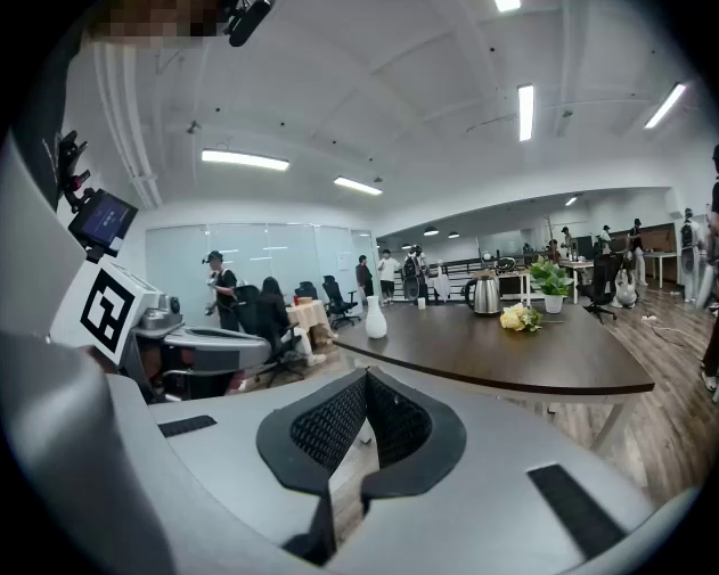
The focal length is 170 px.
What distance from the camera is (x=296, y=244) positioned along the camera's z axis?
343.8 centimetres

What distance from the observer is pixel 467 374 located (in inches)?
15.67

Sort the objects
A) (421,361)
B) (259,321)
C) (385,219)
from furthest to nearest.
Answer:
(385,219) → (259,321) → (421,361)

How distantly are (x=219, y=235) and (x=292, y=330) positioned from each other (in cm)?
220.6

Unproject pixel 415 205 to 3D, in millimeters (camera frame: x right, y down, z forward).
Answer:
(1392, -2067, 3970)

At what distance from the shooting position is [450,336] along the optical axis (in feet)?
2.173

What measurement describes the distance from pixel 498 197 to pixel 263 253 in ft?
15.390

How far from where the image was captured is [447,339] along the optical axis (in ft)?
2.093

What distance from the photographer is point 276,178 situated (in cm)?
310.4

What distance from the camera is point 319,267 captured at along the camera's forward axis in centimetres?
377.0

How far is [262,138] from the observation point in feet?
6.835

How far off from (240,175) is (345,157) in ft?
7.032

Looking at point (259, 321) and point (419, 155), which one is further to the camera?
point (419, 155)

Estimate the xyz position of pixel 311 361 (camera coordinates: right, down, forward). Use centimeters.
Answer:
(-62.3, 95.9, 210.9)

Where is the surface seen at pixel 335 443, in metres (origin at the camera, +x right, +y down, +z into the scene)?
(-0.013, 0.080, 0.070)

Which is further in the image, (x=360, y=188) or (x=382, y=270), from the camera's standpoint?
(x=382, y=270)

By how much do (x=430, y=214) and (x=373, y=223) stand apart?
5.999 feet

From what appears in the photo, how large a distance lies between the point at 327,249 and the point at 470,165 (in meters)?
3.692

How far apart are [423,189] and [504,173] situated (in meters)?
1.850

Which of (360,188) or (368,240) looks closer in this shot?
(360,188)

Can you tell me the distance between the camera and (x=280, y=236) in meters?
3.204

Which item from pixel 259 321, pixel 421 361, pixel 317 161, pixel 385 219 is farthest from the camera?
pixel 385 219

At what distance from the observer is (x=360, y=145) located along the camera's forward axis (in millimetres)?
2825
